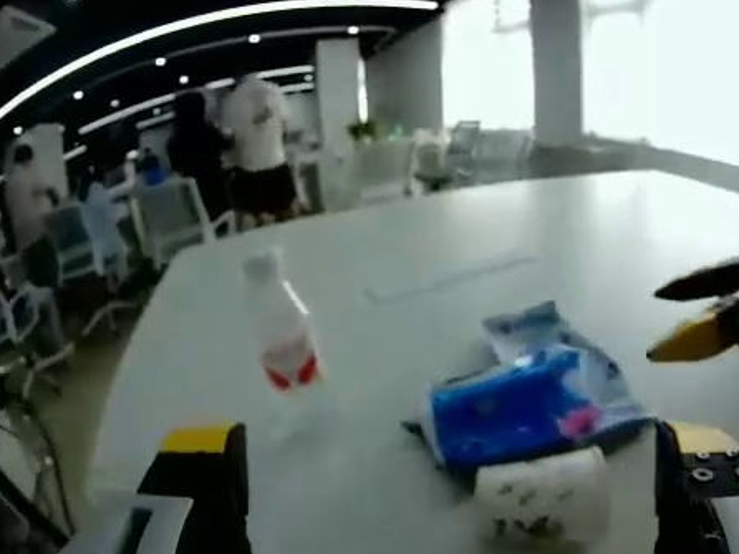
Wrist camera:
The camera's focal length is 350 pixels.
<question>Give me the range from the camera to the white desk at (451, 238). Measure in feet.</question>
<answer>2.4 feet</answer>
<question>Which one is more in the foreground, the surface at (560, 388) or the white paper cup at (542, 495)?</question>
<answer>the white paper cup at (542, 495)</answer>
<question>Camera-to-blue tissue pack at (521, 407) range (feet)?</question>
<answer>0.8 feet</answer>
<question>How far away from the viewer does the surface at (330, 55) sit (feet)?</question>
<answer>16.2 feet</answer>
<question>Give the 3D distance separating the white desk at (451, 238) and the surface at (560, 388). Measure in feet.</question>
<answer>1.7 feet</answer>
<question>Does the surface at (584, 83) fall at a range of less than 5 feet from the camera?</question>
<answer>no</answer>
